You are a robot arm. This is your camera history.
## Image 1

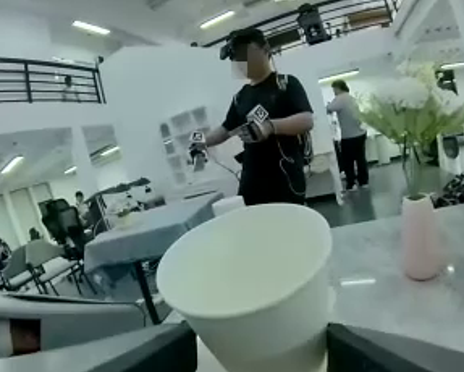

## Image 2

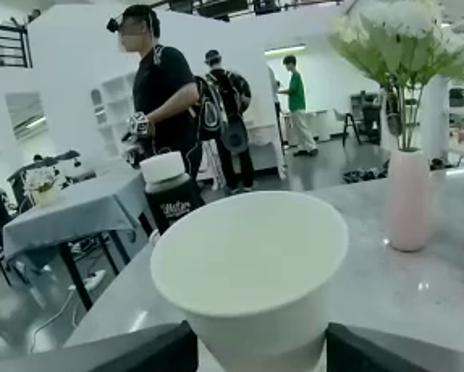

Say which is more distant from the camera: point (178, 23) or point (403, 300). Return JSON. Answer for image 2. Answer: {"estimate": "point (178, 23)"}
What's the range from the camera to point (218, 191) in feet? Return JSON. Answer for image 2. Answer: {"estimate_ft": 10.5}
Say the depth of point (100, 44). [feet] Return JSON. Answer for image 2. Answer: {"estimate_ft": 10.3}
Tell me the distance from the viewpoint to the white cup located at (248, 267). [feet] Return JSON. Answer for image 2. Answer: {"estimate_ft": 0.2}
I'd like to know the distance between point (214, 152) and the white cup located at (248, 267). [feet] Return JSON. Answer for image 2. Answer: {"estimate_ft": 10.5}
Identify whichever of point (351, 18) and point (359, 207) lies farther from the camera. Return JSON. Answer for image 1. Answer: {"estimate": "point (351, 18)"}
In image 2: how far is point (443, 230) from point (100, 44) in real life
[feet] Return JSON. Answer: {"estimate_ft": 13.7}
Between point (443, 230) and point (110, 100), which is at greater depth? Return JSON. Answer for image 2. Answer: {"estimate": "point (110, 100)"}
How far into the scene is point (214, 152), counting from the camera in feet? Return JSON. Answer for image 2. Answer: {"estimate_ft": 10.5}
